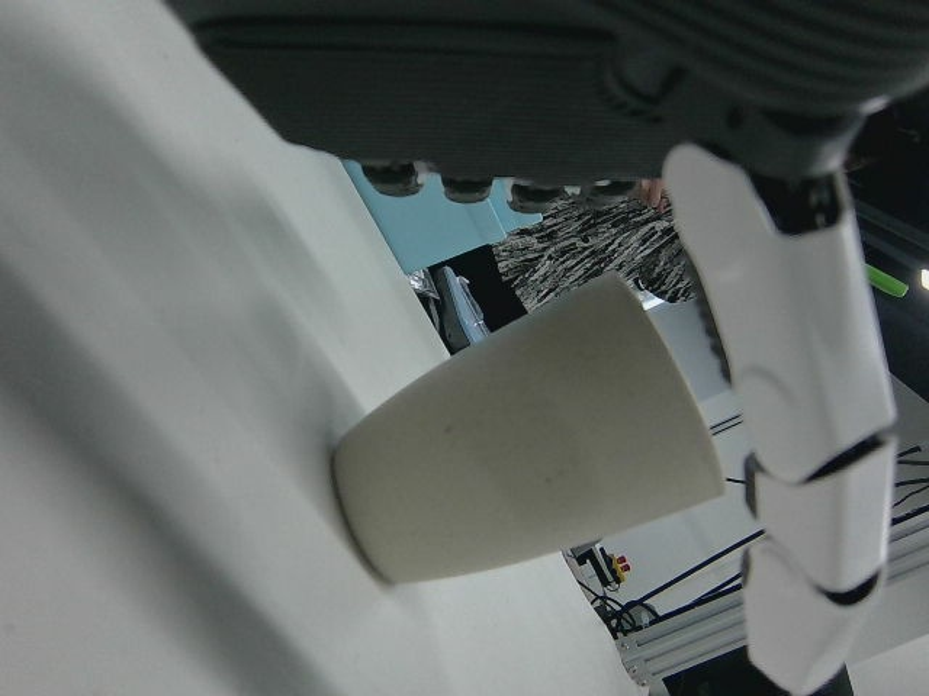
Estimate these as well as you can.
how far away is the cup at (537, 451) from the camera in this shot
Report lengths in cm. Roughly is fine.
approx. 18 cm
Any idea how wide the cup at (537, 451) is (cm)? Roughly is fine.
approx. 7 cm
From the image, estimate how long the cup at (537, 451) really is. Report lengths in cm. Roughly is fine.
approx. 11 cm
